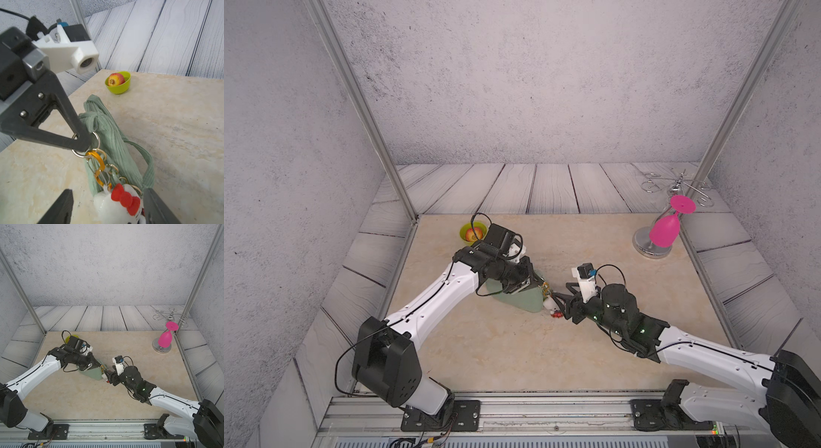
Input: Whether the bowl @ (118, 90) is to the gripper's right.
[A] Yes
[B] No
Output: [A] Yes
Input: how far forward must the claw go to be level with the bowl @ (118, 90)
[A] 15.6cm
[B] 40.8cm
[C] 25.3cm
Output: [B] 40.8cm
